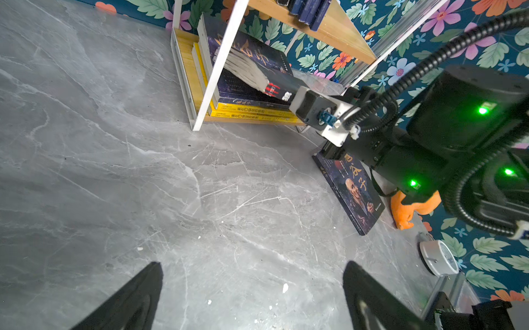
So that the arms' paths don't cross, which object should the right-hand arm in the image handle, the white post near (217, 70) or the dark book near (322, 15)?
the dark book

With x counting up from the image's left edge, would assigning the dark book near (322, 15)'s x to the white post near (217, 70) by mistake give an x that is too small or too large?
too large

